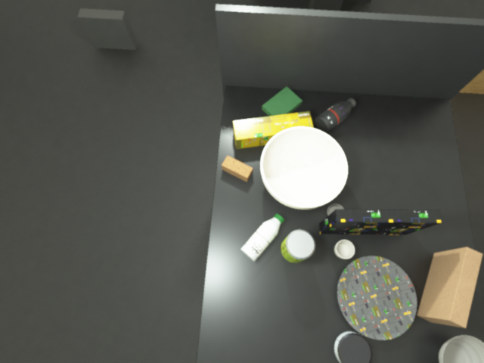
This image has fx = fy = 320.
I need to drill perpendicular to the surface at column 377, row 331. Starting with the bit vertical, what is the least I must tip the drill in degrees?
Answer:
23
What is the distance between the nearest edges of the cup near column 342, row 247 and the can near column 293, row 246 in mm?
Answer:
71
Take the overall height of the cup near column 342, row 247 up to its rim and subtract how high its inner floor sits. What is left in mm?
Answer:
32
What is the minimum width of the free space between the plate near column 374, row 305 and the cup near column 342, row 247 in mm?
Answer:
15
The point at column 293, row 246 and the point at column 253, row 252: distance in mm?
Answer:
116
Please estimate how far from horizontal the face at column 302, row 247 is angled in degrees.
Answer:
0
